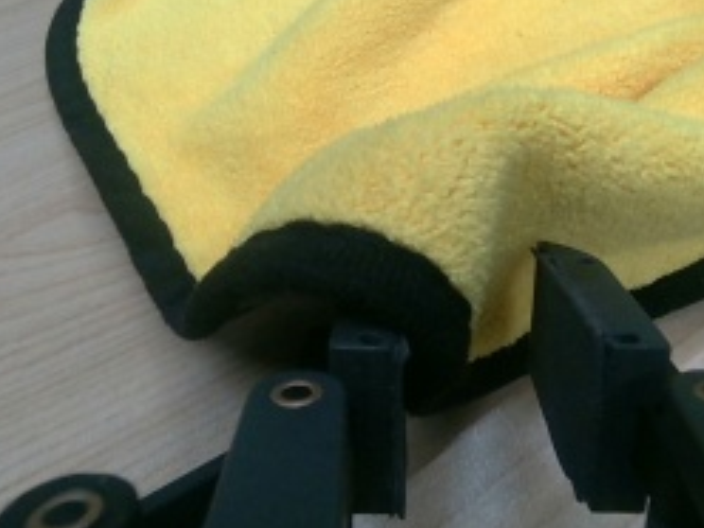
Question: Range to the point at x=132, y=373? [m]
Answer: From where the picture was taken, the point at x=132, y=373 is about 0.135 meters away.

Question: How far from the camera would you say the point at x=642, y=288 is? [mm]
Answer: Relative to the camera, the point at x=642, y=288 sits at a depth of 117 millimeters.

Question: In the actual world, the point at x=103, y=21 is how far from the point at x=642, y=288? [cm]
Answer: In the real scene, the point at x=103, y=21 and the point at x=642, y=288 are separated by 17.5 centimeters, point to point.

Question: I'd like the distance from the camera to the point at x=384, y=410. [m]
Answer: Along the camera's viewing axis, the point at x=384, y=410 is 0.077 meters out.

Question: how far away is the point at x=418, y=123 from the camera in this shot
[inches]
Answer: From the lens, the point at x=418, y=123 is about 3.6 inches away.

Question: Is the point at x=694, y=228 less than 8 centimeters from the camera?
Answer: no

